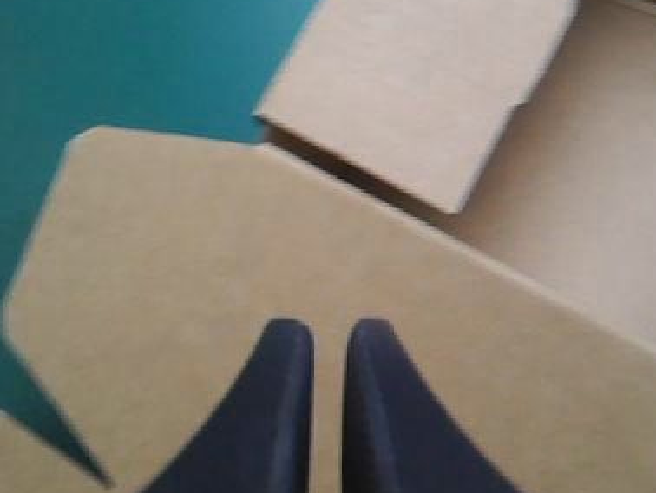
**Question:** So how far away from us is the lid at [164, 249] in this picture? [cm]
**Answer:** roughly 40.6 centimetres

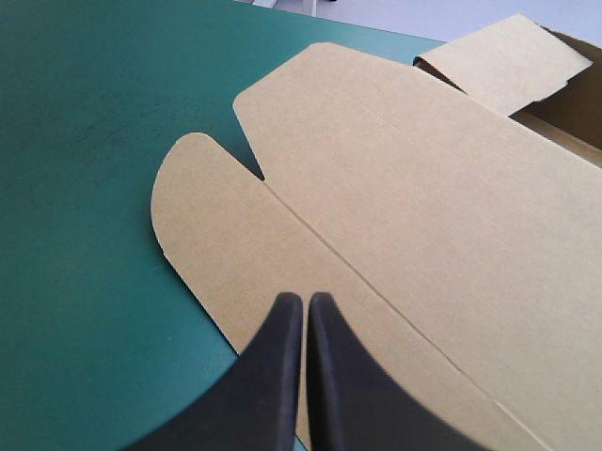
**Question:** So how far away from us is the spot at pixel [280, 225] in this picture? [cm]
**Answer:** roughly 37.8 centimetres

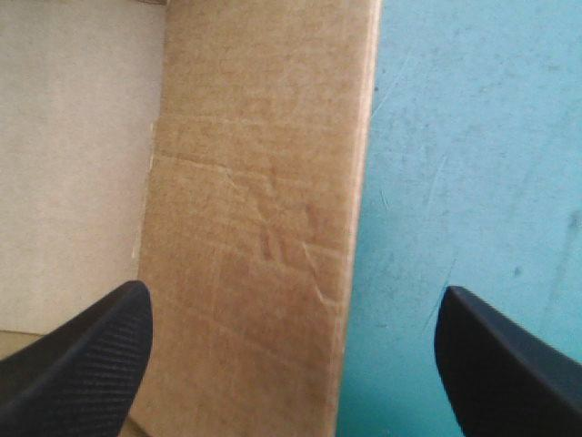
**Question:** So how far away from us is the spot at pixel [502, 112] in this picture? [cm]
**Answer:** roughly 22.4 centimetres

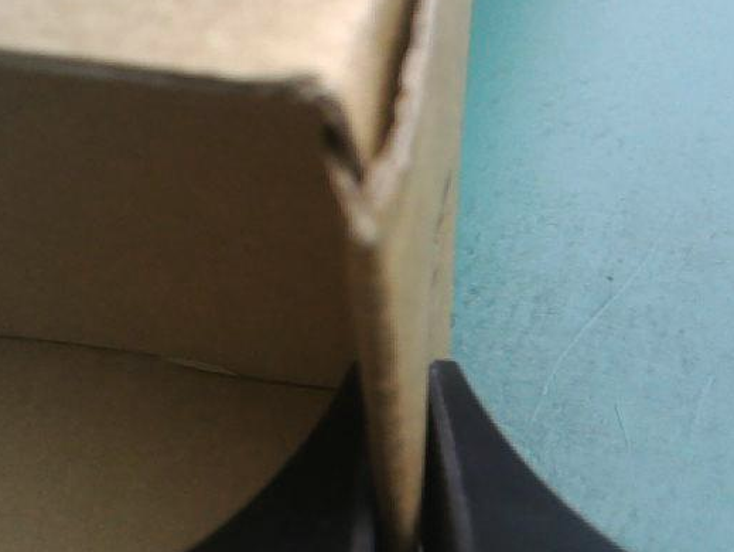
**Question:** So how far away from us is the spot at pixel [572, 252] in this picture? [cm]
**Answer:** roughly 27.1 centimetres

